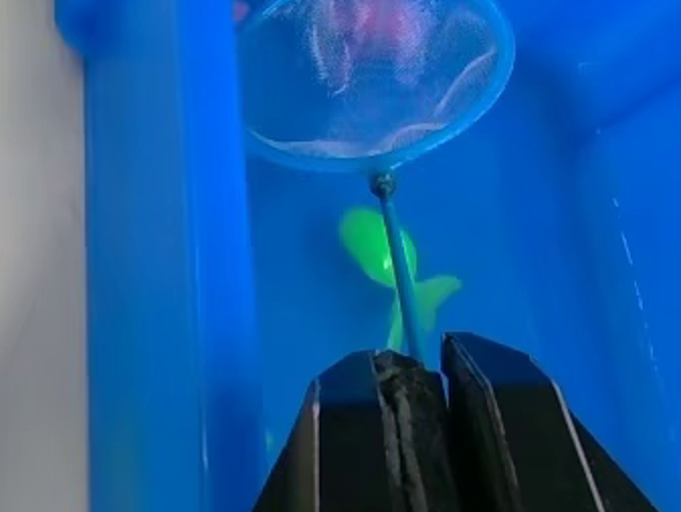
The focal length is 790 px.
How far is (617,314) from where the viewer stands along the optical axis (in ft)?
0.875

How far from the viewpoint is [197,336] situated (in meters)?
0.115

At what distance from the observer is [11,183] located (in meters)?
0.186

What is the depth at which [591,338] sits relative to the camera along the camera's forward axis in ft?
0.848

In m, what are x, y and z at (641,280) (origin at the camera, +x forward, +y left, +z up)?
(0.268, -0.102, -0.008)

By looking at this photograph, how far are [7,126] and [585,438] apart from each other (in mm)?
164

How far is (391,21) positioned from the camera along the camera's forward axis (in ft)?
0.636

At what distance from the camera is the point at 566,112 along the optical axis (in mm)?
290

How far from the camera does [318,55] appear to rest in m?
0.192

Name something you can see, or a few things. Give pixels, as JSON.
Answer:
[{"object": "round net", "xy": [376, 63]}]

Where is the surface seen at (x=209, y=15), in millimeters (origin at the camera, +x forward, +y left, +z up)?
(148, 23, 43)

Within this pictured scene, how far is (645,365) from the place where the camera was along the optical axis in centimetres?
26.0

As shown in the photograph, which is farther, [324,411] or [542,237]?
[542,237]

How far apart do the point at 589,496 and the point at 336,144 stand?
0.140m

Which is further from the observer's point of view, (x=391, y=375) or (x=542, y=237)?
(x=542, y=237)

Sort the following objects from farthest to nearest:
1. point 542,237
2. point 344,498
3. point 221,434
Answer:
point 542,237
point 221,434
point 344,498

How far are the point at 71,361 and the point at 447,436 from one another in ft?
0.405

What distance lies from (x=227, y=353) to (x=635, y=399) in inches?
7.25
